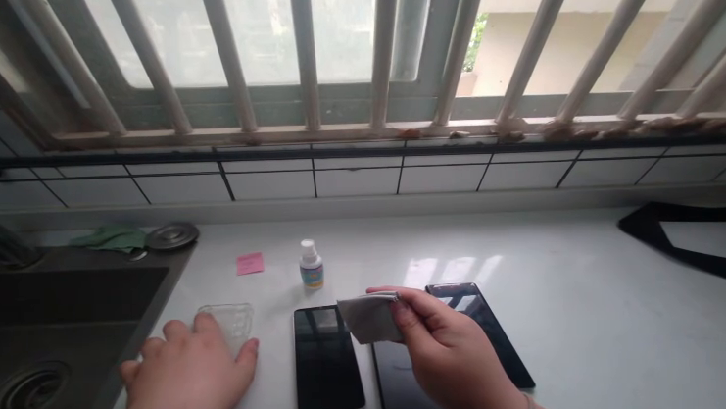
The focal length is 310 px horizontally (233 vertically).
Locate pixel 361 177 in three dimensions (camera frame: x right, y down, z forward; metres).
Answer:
(-0.004, -0.063, 0.551)

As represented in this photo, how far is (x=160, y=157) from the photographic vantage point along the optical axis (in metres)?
0.471

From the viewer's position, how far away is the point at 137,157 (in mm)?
465

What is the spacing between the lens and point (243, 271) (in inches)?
18.52

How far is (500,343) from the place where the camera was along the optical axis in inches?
14.97

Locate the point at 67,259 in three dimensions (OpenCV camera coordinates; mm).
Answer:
(-495, 122, 485)

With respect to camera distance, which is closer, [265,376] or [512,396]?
[512,396]

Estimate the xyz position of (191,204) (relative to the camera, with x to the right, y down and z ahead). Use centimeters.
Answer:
(-31.7, -0.1, 55.4)

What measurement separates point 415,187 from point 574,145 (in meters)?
0.270

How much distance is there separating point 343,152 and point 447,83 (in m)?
0.198

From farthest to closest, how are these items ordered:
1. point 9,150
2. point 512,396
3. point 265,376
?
point 9,150 → point 265,376 → point 512,396

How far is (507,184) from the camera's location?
602mm

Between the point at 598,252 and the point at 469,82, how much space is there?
258.9 cm

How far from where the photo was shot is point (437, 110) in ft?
1.624

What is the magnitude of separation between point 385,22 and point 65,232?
0.679 metres

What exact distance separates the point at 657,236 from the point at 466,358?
51.9 centimetres

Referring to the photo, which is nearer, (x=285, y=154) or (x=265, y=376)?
(x=265, y=376)

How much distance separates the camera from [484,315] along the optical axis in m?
0.419

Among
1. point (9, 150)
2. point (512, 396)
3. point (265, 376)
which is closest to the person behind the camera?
point (512, 396)

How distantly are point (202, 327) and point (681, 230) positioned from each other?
0.723 metres

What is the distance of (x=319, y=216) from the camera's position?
58.6 centimetres

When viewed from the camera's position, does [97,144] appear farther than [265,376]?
Yes

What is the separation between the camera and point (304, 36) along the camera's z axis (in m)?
0.381
